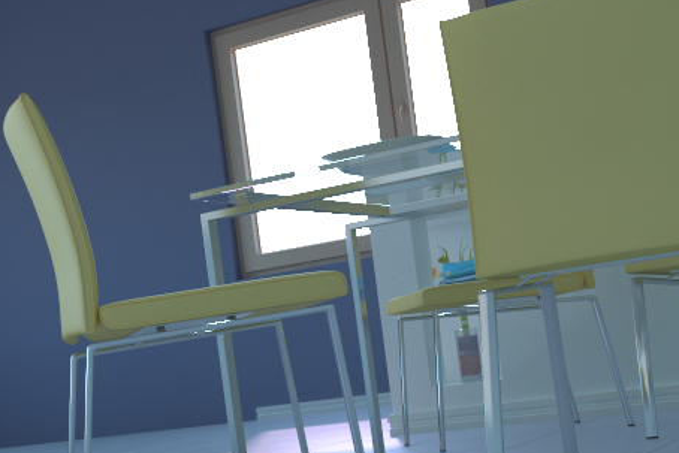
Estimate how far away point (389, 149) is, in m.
2.42
